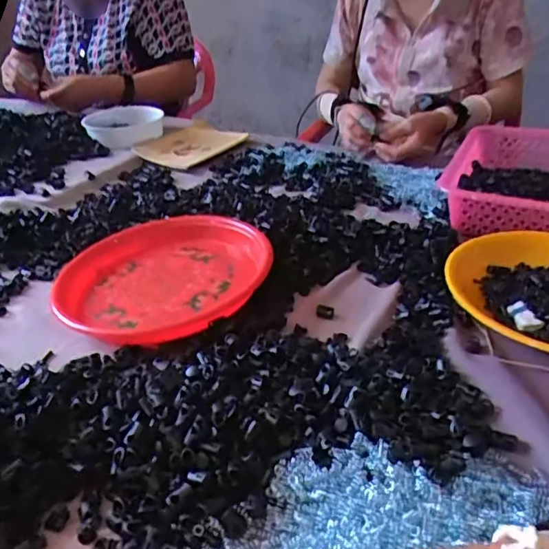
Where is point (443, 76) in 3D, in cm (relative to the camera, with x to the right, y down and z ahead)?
(37.6, -44.1, 121.7)

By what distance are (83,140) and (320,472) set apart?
0.876 m

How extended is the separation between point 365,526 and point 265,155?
75.1cm

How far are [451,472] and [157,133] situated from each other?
95.9 cm

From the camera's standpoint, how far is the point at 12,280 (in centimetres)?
69.8

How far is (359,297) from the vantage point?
25.68 inches

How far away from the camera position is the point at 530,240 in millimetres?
688

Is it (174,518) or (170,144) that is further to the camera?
(170,144)

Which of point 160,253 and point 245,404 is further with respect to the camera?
point 160,253

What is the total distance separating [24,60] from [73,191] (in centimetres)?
47.9

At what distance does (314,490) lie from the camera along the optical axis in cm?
40.2

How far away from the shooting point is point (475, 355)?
54.6 centimetres

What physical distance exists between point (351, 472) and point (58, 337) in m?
0.357

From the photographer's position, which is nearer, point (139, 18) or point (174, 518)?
point (174, 518)

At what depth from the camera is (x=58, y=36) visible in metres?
1.370

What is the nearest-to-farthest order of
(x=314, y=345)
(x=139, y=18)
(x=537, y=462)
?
(x=537, y=462) → (x=314, y=345) → (x=139, y=18)

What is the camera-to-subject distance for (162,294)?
2.093 ft

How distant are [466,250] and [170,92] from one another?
97.8 centimetres

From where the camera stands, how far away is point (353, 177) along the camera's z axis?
0.913 m

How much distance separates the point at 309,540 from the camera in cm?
37.9

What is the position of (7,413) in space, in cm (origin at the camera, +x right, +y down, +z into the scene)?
(-21.3, 11.1, 43.7)

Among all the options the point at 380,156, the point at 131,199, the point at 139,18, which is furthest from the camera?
the point at 139,18

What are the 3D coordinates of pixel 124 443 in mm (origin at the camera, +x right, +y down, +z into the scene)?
(-119, 134, 433)
